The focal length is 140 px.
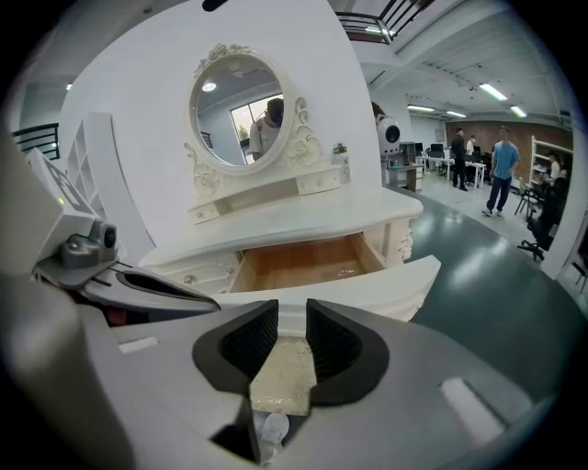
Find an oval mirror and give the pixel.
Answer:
[236,109]

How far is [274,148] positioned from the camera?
1.826 ft

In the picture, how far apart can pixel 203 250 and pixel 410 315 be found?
18.51 inches

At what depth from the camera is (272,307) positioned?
3.69 inches

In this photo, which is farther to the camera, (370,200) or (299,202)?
(299,202)

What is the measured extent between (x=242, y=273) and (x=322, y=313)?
279mm

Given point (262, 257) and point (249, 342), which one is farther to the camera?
point (262, 257)

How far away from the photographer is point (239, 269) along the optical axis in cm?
31.3

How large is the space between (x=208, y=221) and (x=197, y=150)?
0.366 m

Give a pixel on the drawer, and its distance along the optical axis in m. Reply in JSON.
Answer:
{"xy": [304, 262], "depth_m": 0.393}

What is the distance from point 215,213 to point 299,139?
50.3cm

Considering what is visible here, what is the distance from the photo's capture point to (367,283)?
18.0 centimetres

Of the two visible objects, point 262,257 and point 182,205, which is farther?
point 182,205

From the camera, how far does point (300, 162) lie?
1.907 ft

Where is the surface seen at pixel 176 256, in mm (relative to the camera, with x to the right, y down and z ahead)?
(-344, 76, 339)

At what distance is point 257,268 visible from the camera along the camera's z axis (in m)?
0.406

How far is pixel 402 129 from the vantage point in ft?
8.563

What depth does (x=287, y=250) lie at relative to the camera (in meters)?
0.471

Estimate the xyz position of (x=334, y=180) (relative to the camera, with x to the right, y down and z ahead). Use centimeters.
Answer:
(16.5, -19.8, 50.9)
